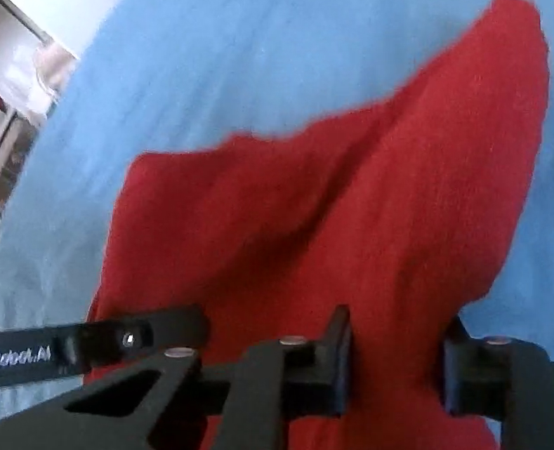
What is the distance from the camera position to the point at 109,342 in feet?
0.651

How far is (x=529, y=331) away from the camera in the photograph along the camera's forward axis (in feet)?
0.650

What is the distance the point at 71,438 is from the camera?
0.066 metres

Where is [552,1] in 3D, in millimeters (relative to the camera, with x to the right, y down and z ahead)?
(174, -148, 284)

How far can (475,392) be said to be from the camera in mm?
88

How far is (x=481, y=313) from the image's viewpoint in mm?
213

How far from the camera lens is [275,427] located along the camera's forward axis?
72 mm

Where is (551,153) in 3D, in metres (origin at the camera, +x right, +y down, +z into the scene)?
(0.135, -0.036, 0.233)

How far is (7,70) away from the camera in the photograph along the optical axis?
1106mm

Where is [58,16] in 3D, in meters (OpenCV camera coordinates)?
(-0.434, -0.381, 0.883)

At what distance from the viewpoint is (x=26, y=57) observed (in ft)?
3.725

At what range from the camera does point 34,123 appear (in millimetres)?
1153
